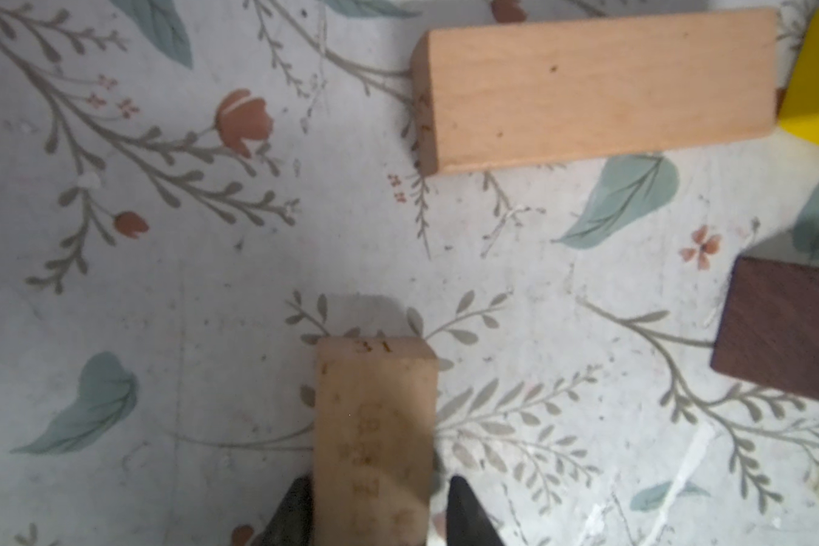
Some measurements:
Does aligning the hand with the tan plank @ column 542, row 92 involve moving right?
yes

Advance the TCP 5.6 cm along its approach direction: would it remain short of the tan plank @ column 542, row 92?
no

